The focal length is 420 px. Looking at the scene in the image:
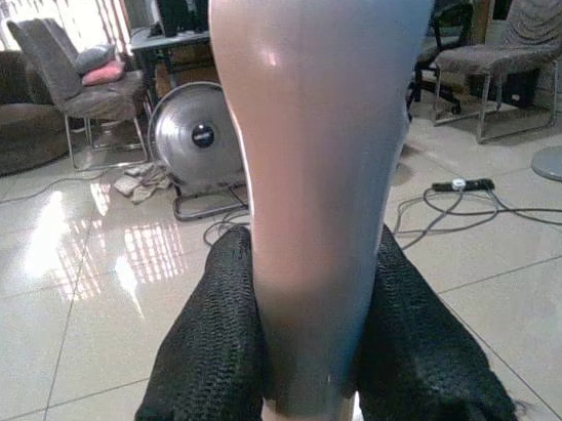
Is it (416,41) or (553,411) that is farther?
(553,411)

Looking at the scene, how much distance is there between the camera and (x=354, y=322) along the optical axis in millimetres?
67

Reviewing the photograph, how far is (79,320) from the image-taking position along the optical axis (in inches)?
46.89

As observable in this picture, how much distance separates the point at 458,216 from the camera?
1446 mm

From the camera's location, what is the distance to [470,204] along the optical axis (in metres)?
1.504

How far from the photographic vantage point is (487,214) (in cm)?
144.0

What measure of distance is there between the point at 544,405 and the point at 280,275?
1.011m

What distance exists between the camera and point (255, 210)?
61 millimetres

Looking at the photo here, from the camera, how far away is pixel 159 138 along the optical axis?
5.199 feet

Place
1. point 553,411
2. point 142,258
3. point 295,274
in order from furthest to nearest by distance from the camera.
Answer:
1. point 142,258
2. point 553,411
3. point 295,274

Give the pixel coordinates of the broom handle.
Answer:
(310,207)

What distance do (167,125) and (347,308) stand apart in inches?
63.29

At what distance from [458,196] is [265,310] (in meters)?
1.634

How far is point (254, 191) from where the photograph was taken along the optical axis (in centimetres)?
6.1

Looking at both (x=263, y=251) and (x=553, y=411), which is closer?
(x=263, y=251)

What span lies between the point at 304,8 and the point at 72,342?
125.9cm

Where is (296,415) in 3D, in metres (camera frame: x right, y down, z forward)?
(0.003, 0.039, 0.078)

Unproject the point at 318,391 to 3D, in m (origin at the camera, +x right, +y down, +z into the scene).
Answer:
(0.007, 0.032, 0.074)
